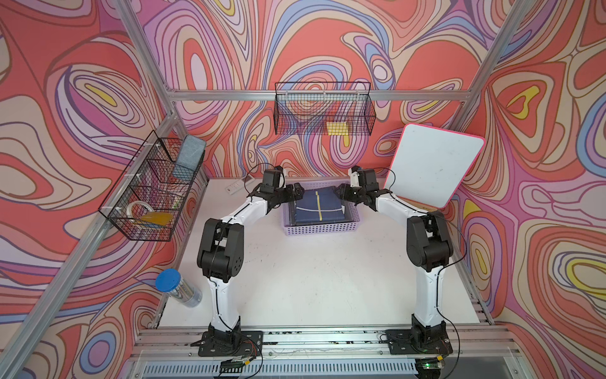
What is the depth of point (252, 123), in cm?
102.8
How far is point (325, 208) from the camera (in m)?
1.029
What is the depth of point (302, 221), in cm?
99.4
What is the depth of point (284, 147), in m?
1.123
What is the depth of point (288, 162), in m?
1.195
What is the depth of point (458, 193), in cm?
100.3
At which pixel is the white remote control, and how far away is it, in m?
(234, 188), 1.163 m
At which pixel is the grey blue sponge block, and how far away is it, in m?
(192, 149), 0.822 m
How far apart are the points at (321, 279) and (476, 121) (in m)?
0.881
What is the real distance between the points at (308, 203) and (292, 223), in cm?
12.1
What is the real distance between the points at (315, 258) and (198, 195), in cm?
70.9
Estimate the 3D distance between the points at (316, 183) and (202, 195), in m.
0.603
